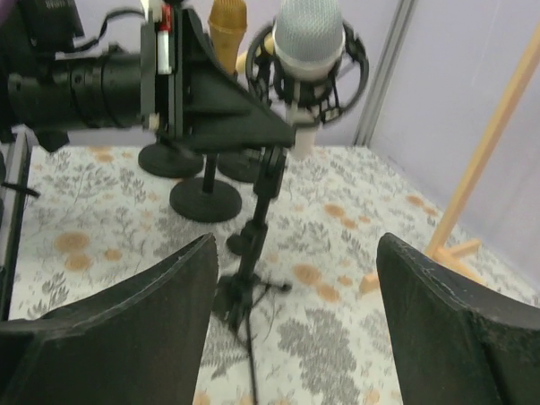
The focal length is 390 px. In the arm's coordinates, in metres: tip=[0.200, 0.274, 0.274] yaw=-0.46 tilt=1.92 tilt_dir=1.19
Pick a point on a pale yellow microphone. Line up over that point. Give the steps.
Pale yellow microphone: pixel (227, 20)
Going straight down, the gripper lands: below the picture
Error right in the picture ≈ -0.094 m
Error up in the picture ≈ 0.392 m
Picture right, in the arm's axes = (cos(yaw), sin(yaw)) = (cos(-0.46), sin(-0.46)) = (0.896, -0.444)
Picture up, in the arm's axes = (-sin(yaw), cos(yaw)) = (0.444, 0.896)
Move = error right · picture right + error up · picture up = -0.094 · (0.896, -0.444) + 0.392 · (0.444, 0.896) = (0.090, 0.393) m
Goal = tip + move = (0.200, 0.274) + (0.090, 0.393) = (0.290, 0.667) m
Length of the move = √(0.090² + 0.393²) = 0.403 m
Already lined up (within 0.02 m)? 0.403 ≥ 0.02, so no
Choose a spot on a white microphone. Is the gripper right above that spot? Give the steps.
White microphone: pixel (309, 29)
Going straight down, the gripper lands: below the picture
Error right in the picture ≈ -0.005 m
Error up in the picture ≈ 0.141 m
Picture right, in the arm's axes = (cos(yaw), sin(yaw)) = (cos(-0.46), sin(-0.46)) = (0.896, -0.444)
Picture up, in the arm's axes = (-sin(yaw), cos(yaw)) = (0.444, 0.896)
Move = error right · picture right + error up · picture up = -0.005 · (0.896, -0.444) + 0.141 · (0.444, 0.896) = (0.058, 0.129) m
Goal = tip + move = (0.200, 0.274) + (0.058, 0.129) = (0.258, 0.403) m
Length of the move = √(0.058² + 0.129²) = 0.141 m
Lined up (within 0.02 m)? 0.141 ≥ 0.02, so no
